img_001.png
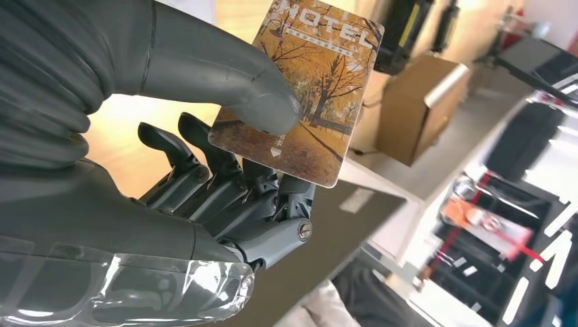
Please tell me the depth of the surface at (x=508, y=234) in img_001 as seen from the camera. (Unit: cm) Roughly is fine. roughly 68 cm
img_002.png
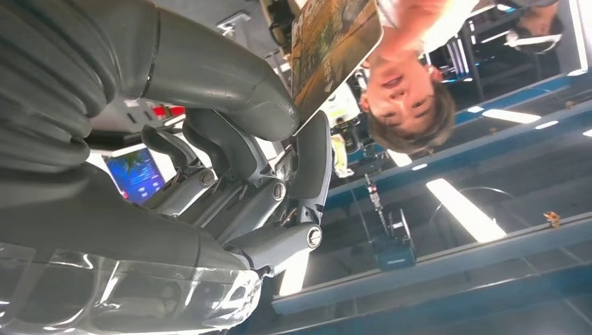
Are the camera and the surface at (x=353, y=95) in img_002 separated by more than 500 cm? nope
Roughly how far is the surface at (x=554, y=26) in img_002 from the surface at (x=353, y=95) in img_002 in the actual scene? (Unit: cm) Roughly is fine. roughly 126 cm
